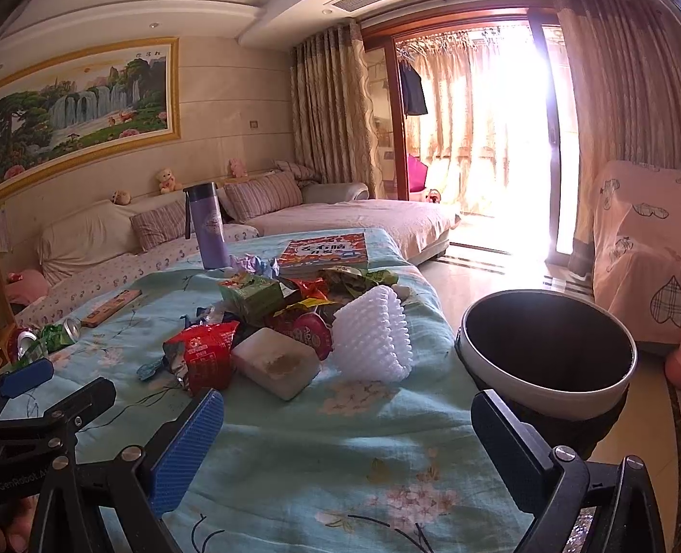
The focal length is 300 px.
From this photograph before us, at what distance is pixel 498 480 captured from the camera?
0.419ft

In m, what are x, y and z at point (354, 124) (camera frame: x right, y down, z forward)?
(0.125, -1.398, 2.462)

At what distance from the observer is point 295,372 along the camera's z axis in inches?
9.40

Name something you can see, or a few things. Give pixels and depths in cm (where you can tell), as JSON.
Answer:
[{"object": "white foam net", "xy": [372, 340]}, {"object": "sofa", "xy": [110, 274], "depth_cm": 133.6}, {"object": "white block", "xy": [276, 362], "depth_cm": 24.6}, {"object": "green carton", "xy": [250, 294], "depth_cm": 32.2}, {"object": "covered armchair", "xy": [657, 253]}, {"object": "white-rimmed trash bin", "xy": [548, 355], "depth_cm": 31.8}]

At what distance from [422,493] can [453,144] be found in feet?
12.714

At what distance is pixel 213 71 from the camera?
2180 mm

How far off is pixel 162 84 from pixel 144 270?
1.805 metres

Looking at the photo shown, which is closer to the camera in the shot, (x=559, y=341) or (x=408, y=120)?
(x=559, y=341)

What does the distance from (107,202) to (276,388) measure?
93.54 inches

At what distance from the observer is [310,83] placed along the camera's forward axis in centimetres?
257.9

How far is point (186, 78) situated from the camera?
2.010 meters

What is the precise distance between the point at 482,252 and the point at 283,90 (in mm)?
2644

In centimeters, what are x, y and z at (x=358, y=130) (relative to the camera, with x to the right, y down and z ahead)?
(16.0, -133.5, 247.1)

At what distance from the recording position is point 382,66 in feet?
7.848

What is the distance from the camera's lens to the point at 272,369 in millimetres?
239

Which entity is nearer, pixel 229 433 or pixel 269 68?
pixel 229 433

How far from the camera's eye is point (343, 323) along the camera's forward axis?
25.3 centimetres

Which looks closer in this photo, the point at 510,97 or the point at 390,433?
the point at 390,433
